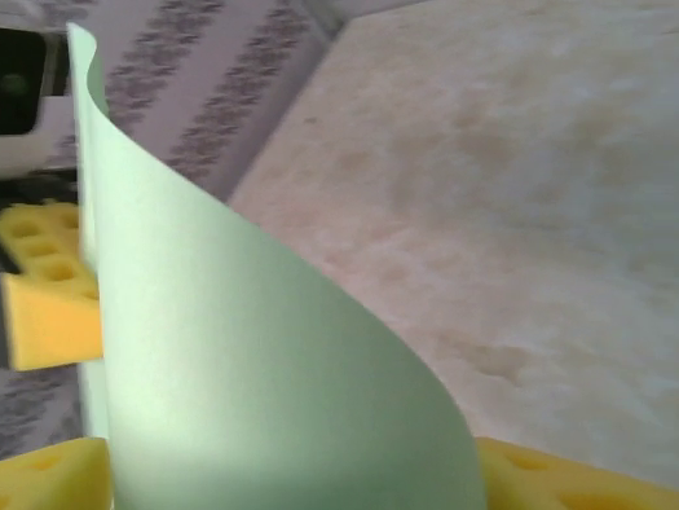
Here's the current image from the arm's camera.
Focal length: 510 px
Could you tell me the side and height adjustment to line the gripper up with the sheet at x=256, y=407? A rough figure will do. Left by 0 cm and up by 3 cm.
